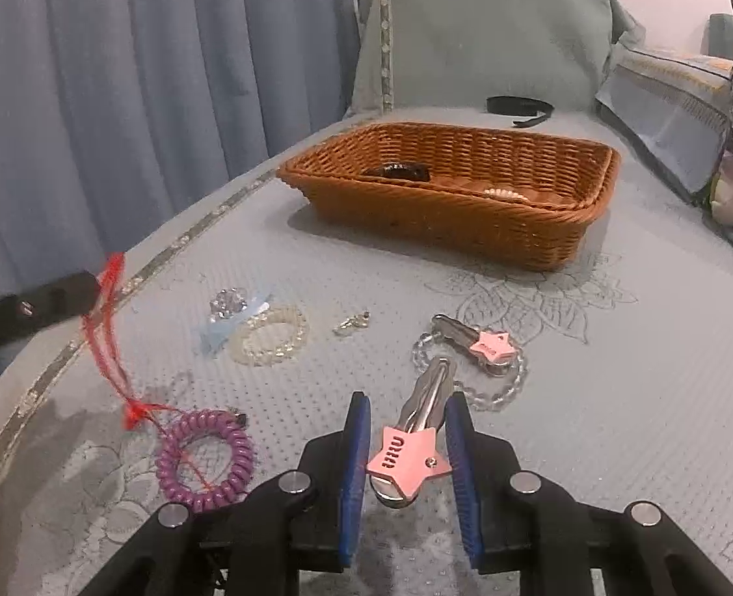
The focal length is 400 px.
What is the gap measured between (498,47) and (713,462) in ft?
3.824

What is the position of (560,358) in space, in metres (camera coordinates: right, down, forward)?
(0.109, 0.034, 0.205)

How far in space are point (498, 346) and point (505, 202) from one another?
0.306ft

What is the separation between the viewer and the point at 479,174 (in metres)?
0.406

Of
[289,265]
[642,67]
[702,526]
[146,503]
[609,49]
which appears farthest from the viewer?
[609,49]

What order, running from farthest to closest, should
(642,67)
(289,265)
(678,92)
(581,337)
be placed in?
(642,67), (678,92), (289,265), (581,337)

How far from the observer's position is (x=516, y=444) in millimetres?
167

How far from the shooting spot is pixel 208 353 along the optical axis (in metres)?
0.255

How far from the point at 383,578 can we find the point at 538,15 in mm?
1274

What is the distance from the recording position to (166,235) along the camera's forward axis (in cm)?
47.8

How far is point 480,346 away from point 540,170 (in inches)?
9.84

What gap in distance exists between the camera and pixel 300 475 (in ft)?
0.263

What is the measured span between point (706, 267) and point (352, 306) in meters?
0.314

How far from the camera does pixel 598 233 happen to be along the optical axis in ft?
1.038

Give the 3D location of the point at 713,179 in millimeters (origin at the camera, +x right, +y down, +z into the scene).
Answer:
(385, -141, 310)

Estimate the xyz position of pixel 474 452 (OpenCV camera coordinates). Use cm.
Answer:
(2.6, 3.7, 8.9)

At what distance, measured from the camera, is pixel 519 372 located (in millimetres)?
201

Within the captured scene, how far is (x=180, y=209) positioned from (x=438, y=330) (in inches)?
26.11

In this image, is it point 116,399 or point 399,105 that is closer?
point 116,399

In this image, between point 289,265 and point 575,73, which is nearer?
point 289,265

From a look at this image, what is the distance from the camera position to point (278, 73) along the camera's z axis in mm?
840

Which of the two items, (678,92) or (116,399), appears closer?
(116,399)

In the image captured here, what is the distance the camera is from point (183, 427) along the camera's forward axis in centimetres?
20.3
